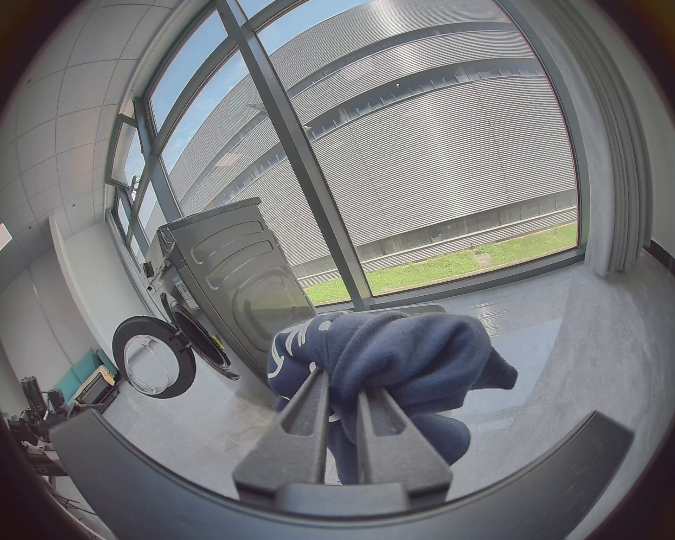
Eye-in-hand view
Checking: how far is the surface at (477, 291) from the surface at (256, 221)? Straight line: 1.149 metres.
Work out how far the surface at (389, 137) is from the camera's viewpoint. Maybe 0.737 metres.
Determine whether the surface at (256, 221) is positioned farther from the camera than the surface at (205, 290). yes
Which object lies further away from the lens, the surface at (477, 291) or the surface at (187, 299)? The surface at (477, 291) sits farther back.
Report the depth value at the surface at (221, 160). About 1.070 metres.
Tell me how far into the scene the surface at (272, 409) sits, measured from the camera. 0.690 metres or so.
